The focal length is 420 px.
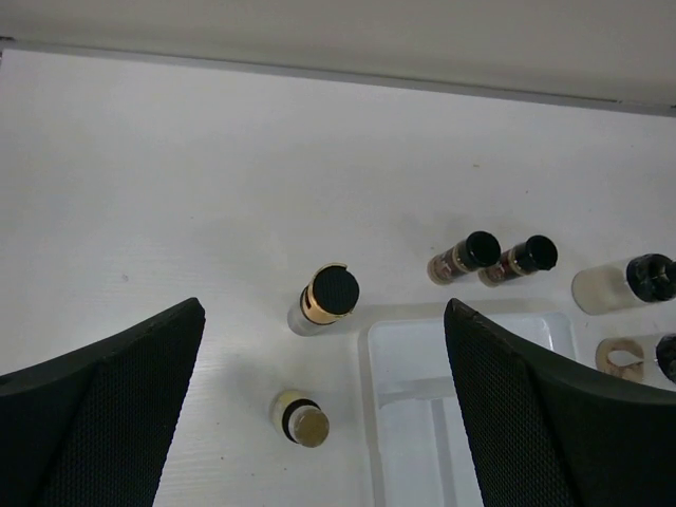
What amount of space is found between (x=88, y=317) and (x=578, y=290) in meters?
0.609

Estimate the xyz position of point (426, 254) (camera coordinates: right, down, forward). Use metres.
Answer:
(0.115, -0.004, 0.542)

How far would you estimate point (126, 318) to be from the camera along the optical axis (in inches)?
17.29

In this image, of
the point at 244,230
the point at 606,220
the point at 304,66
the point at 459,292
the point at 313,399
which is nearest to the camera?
the point at 313,399

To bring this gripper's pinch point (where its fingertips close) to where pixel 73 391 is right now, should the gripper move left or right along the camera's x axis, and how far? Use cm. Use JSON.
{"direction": "left", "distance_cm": 4.3}

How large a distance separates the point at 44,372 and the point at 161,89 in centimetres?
52.3

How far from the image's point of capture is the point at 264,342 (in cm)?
46.5

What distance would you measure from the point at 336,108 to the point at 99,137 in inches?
11.76

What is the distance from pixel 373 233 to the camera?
532 millimetres

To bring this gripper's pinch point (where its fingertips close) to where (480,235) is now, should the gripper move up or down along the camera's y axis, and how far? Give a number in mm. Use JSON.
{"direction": "up", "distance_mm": 41}

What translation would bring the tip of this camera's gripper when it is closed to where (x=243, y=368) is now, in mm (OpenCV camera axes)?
(-97, 105, 304)

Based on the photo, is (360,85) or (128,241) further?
(360,85)

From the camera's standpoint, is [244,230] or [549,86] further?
[549,86]

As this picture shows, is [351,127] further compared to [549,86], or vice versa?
[549,86]

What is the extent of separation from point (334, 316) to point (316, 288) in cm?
2.6

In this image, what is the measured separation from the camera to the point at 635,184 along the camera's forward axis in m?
0.661

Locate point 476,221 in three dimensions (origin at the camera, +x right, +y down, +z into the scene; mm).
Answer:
(192, -50, 573)

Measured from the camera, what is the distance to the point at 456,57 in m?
0.575

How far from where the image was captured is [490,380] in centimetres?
10.1

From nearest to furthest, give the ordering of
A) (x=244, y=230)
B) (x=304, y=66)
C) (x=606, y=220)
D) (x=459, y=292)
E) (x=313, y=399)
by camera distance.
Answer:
(x=313, y=399), (x=244, y=230), (x=459, y=292), (x=304, y=66), (x=606, y=220)

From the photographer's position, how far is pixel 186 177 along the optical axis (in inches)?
19.54

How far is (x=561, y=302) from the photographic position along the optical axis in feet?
1.867

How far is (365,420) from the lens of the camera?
46.7cm

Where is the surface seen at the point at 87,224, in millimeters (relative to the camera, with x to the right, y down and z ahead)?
(-278, -36, 456)

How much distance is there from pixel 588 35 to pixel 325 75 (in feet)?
1.167

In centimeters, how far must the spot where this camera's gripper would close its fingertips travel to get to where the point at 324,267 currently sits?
17.7

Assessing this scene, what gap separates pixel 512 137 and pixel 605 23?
0.174 meters
